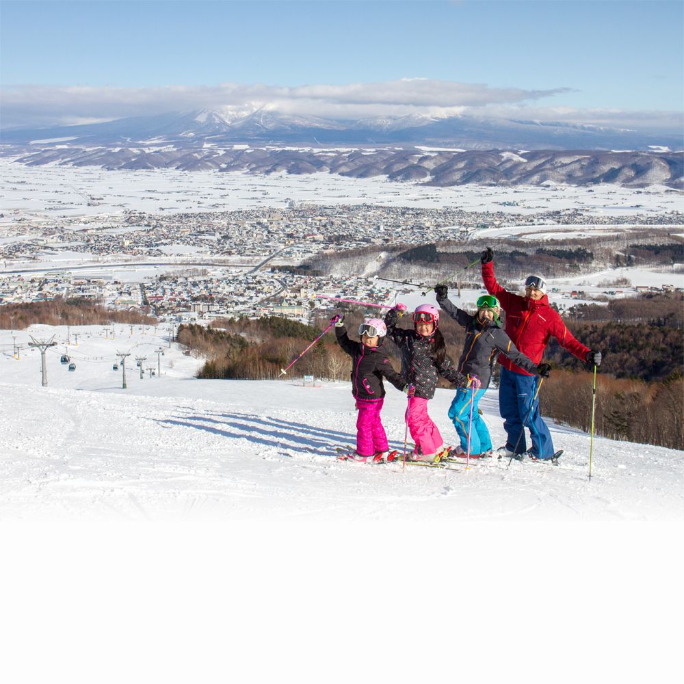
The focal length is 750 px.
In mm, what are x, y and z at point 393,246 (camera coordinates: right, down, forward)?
(4259, -7870, 61812)

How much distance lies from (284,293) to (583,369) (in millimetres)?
26821

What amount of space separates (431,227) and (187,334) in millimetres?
53567

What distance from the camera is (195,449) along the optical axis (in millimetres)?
6012

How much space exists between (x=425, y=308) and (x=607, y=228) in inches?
2937

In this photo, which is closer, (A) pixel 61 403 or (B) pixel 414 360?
(B) pixel 414 360

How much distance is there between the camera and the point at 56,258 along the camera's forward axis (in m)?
61.2

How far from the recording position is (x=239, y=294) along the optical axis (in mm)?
43562

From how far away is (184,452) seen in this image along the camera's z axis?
590 centimetres

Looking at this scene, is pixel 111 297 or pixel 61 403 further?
pixel 111 297

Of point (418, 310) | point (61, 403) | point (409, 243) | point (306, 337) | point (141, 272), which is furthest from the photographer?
point (409, 243)

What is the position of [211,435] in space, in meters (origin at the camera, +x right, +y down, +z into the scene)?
(-1.15, 0.83, 6.64)

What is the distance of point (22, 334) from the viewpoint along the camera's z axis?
25297mm

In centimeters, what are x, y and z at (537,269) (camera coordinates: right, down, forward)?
(1326, -495, 5088)

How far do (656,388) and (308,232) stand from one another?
198 ft

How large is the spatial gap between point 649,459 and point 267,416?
3822 mm

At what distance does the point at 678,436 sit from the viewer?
32.9 feet

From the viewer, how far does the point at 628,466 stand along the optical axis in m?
5.89

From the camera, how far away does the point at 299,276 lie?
50.3m

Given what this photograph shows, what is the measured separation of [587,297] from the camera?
137 ft

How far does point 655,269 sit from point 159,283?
35186 millimetres

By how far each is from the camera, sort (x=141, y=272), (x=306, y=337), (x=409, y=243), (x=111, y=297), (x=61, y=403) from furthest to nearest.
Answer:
(x=409, y=243) → (x=141, y=272) → (x=111, y=297) → (x=306, y=337) → (x=61, y=403)

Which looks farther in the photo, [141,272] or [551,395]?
[141,272]
